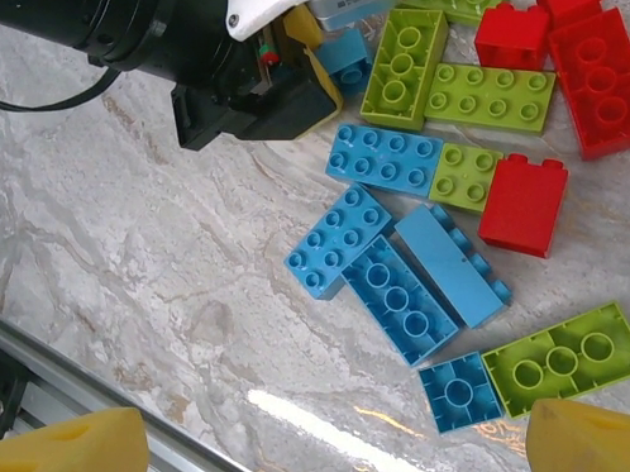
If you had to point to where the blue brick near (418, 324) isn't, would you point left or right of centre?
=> left
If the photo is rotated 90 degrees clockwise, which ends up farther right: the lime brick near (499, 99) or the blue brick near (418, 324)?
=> the lime brick
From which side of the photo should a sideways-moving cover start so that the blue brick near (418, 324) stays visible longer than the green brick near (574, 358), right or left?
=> right
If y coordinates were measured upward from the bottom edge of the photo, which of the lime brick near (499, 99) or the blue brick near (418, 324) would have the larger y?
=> the lime brick
